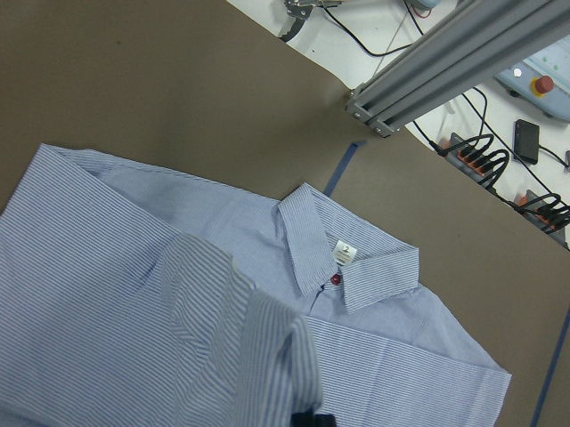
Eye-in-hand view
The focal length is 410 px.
the aluminium post located at (444, 61) depth - 0.371 m.
depth separation the point at (84, 268) to the point at (228, 166) - 0.061 m.
spatial distance the aluminium post located at (444, 61) to the strip located at (342, 168) - 0.166 m.
the point at (195, 136) depth estimate - 0.441 m.
depth at the strip located at (342, 168) - 0.494 m.
dist the point at (200, 80) to the point at (84, 268) - 0.228 m.
the point at (175, 407) vs the point at (200, 80) nearer camera - The point at (175, 407).
depth at the point at (367, 364) - 0.469 m.
